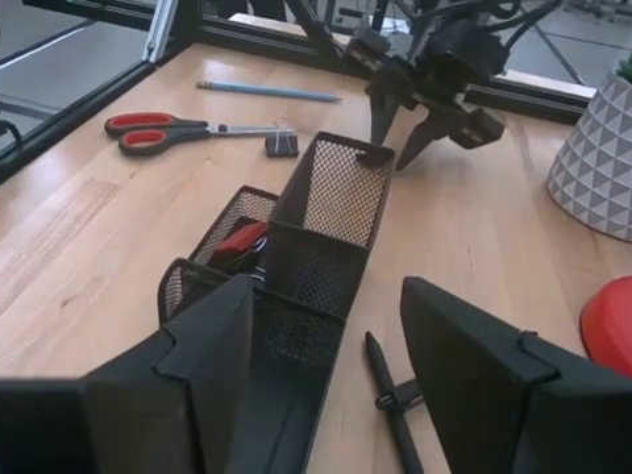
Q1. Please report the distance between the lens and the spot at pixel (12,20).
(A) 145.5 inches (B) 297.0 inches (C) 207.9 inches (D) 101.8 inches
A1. D

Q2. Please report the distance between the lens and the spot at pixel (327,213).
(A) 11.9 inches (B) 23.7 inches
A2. A

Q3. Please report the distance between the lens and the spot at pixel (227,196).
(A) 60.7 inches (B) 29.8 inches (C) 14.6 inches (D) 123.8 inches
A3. C

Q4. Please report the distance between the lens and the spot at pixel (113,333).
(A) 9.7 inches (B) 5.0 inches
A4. A

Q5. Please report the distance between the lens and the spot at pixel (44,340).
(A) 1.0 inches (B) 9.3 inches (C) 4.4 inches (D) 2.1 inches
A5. B

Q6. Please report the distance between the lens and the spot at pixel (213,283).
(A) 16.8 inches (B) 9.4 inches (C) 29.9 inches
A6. B

